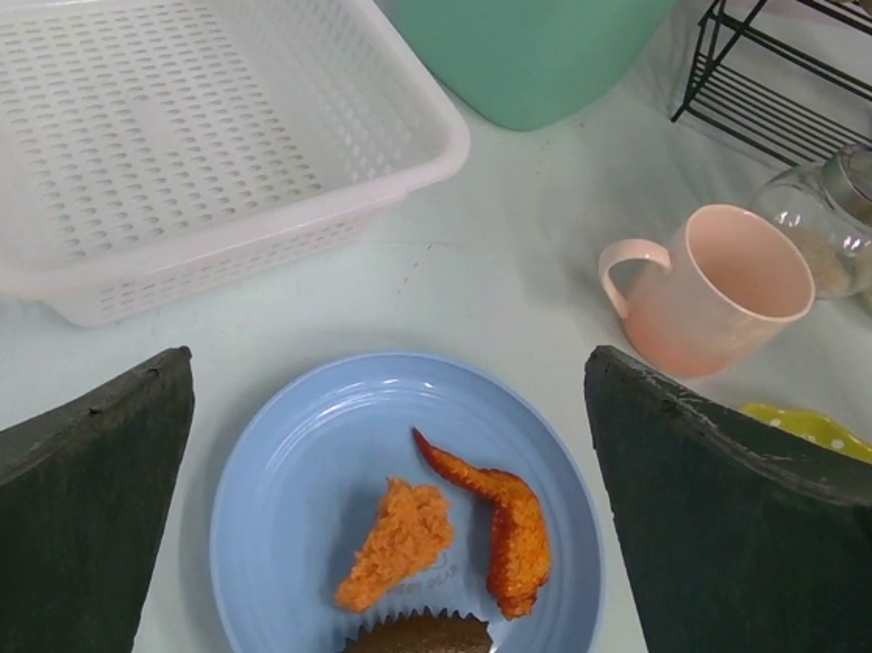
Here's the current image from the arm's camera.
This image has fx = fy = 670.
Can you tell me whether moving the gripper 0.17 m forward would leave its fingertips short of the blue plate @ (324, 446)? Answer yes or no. no
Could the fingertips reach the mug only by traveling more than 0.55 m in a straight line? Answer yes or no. no
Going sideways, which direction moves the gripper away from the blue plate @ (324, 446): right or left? right
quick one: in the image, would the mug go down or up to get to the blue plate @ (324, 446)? down
